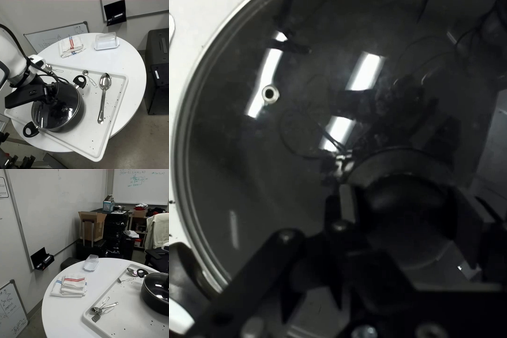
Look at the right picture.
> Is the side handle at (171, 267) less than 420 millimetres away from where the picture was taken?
yes
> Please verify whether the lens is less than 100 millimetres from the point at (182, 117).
no
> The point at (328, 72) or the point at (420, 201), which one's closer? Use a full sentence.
Of the point at (328, 72) and the point at (420, 201), the one nearer the lens is the point at (420, 201).
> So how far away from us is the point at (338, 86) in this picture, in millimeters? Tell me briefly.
The depth at the point at (338, 86) is 209 millimetres.
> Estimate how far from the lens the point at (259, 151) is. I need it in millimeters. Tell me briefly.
The point at (259, 151) sits 214 millimetres from the camera.
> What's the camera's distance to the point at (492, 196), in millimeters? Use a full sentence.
Relative to the camera, the point at (492, 196) sits at a depth of 211 millimetres.
